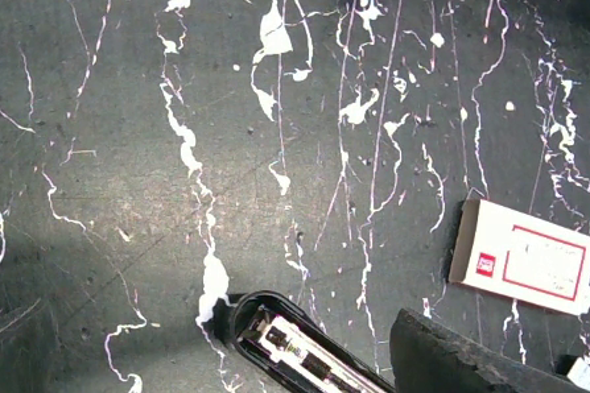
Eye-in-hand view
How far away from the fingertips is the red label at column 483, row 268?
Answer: 15.7 centimetres
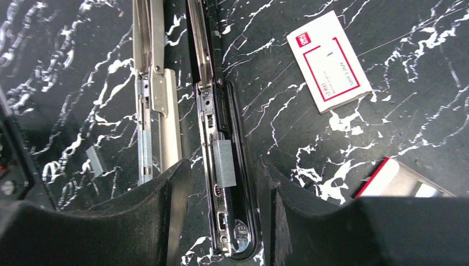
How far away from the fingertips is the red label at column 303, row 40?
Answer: 11.8 centimetres
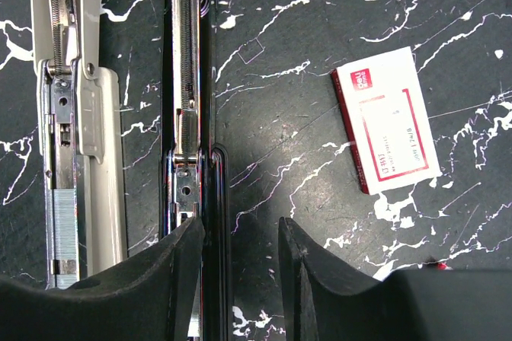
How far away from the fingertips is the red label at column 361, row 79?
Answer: 9.6 centimetres
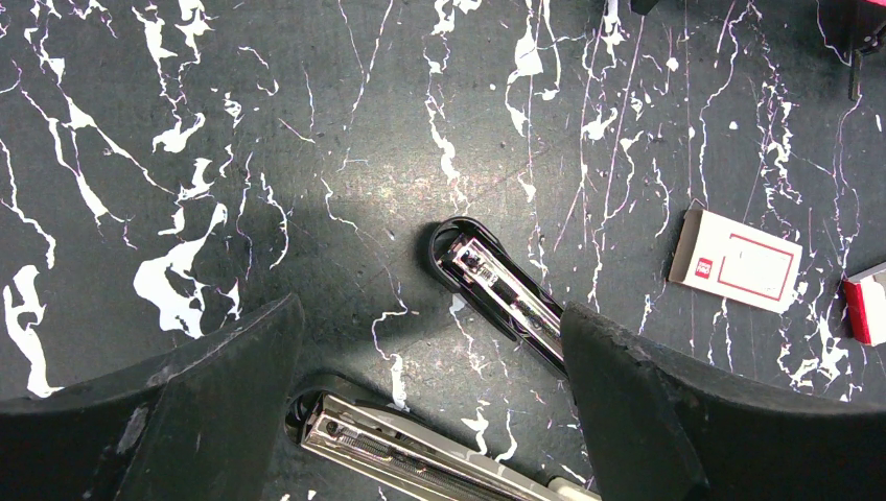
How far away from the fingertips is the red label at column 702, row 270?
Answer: 16.0 centimetres
